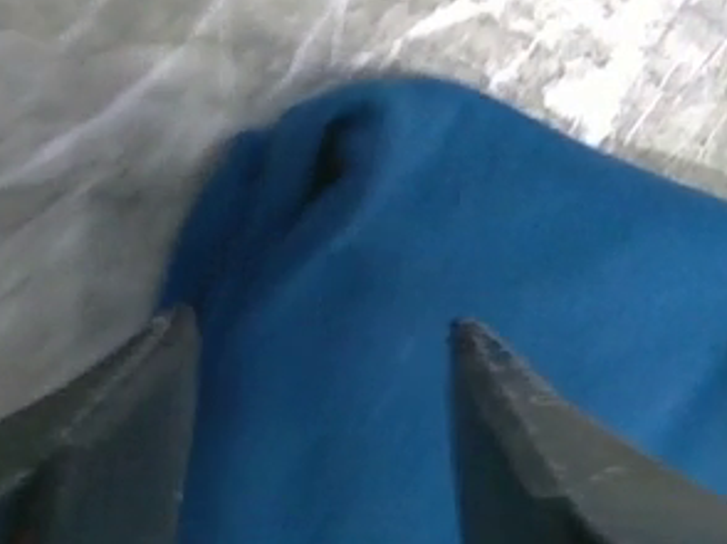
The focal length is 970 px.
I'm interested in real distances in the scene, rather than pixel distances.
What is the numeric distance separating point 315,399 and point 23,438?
108 mm

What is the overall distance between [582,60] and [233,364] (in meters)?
0.10

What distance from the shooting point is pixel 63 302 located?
169 millimetres

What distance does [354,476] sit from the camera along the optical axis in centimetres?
20.6

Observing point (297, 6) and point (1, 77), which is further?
point (297, 6)

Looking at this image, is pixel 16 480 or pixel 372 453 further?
pixel 372 453

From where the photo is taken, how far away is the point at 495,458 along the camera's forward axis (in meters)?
0.10

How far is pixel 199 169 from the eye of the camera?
175mm

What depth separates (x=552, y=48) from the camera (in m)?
0.21

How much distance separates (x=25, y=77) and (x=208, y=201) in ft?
0.13

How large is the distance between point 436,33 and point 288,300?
6.1cm

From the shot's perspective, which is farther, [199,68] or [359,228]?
[359,228]

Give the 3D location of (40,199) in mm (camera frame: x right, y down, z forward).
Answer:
(-54, -12, 160)

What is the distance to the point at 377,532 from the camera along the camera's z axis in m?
0.21

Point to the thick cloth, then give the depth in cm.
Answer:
(386,268), 19.9 cm

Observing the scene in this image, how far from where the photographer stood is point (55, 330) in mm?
171

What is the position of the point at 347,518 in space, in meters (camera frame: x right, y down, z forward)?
(-0.003, 0.052, 0.208)

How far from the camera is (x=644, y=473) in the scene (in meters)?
0.09
